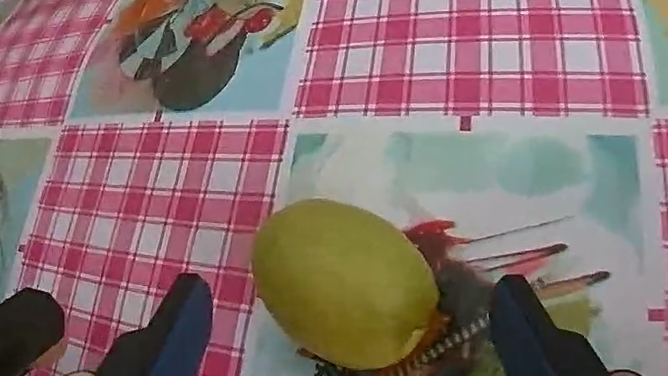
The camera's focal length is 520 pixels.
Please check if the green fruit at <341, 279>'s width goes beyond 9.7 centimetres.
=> No.
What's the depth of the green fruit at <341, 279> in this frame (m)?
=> Approx. 0.117 metres.
